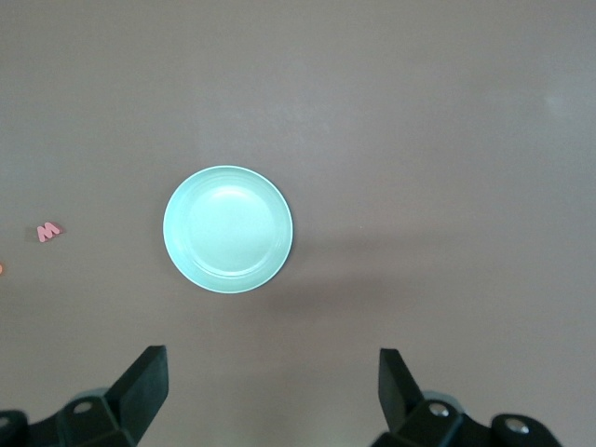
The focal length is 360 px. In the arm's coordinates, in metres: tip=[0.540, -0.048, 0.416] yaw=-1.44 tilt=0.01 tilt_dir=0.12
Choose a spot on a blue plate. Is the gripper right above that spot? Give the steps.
Blue plate: at (228, 218)
Where the gripper would land: (290, 235)
Offset right in the image ~ -0.098 m
Offset up in the image ~ 0.027 m
Image right, in the arm's axes = (cos(yaw), sin(yaw)) = (cos(-1.44), sin(-1.44)) = (0.130, -0.991)
Image up, in the arm's axes = (-sin(yaw), cos(yaw)) = (0.991, 0.130)
Move = offset right * image right + offset up * image up = -0.098 * (0.130, -0.991) + 0.027 * (0.991, 0.130) = (0.014, 0.101) m
New position = tip + move = (0.540, -0.048) + (0.014, 0.101) = (0.554, 0.053) m
Distance to move = sqrt(0.014**2 + 0.101**2) = 0.102 m
Lined up (within 0.02 m)? 0.102 >= 0.02, so no
